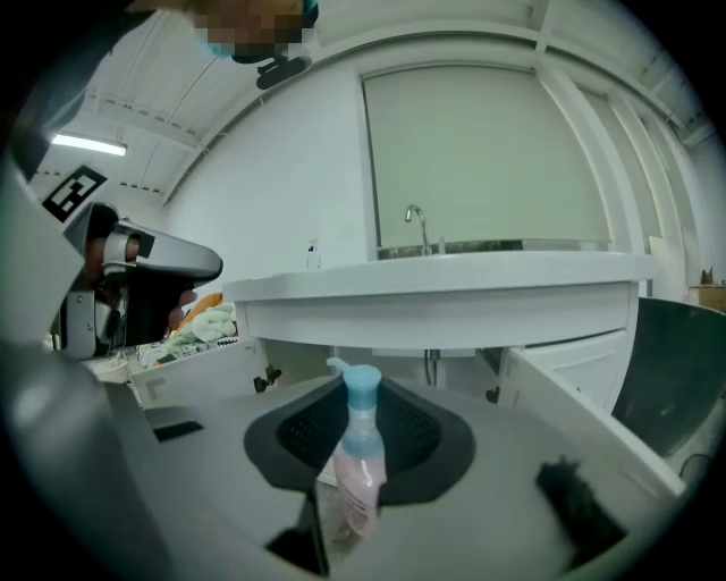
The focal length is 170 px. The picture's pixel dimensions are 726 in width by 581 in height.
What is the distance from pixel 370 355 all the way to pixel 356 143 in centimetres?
110.4

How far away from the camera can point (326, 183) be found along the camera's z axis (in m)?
0.816

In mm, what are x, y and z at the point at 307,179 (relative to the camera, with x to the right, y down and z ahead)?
(-335, -640, 852)

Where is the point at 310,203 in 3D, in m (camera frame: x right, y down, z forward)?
(-0.307, -0.479, 0.849)

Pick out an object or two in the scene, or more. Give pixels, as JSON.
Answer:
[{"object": "small pink pump bottle", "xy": [354, 466]}]

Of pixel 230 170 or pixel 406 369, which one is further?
pixel 230 170

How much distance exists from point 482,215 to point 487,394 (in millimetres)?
834

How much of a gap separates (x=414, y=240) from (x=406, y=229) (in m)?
0.070

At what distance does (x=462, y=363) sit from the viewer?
0.647m

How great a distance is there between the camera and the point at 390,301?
0.876ft

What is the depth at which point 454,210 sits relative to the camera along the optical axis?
0.782 metres

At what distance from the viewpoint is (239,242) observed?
1066 mm

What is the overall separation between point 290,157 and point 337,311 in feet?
3.858

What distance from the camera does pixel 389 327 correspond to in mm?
271

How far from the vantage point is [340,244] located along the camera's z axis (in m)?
0.801

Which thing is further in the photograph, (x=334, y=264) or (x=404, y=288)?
(x=334, y=264)

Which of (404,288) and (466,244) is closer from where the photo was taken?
(404,288)

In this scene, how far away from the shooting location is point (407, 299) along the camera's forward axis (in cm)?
25.9
